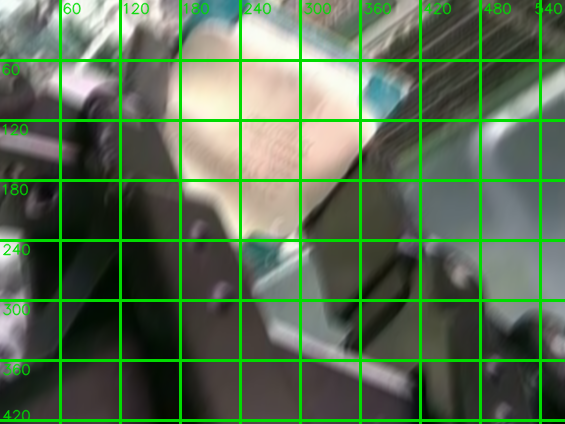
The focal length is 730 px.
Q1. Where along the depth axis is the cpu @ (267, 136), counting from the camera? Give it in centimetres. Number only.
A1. 14.5

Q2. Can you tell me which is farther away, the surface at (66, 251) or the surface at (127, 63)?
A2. surface at (127, 63)

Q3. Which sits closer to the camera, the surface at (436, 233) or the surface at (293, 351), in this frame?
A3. surface at (293, 351)

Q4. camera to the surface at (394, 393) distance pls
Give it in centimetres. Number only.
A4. 9.4

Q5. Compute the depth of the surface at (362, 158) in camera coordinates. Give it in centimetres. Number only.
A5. 15.0

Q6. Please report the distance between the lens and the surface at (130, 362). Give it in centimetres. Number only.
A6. 7.4

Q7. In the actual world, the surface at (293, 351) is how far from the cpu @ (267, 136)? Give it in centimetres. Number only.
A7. 6.4

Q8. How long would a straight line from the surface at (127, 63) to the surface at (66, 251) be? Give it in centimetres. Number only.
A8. 4.1

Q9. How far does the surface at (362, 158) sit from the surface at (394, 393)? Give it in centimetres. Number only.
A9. 6.5

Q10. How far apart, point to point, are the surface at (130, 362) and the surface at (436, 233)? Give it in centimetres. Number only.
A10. 20.0

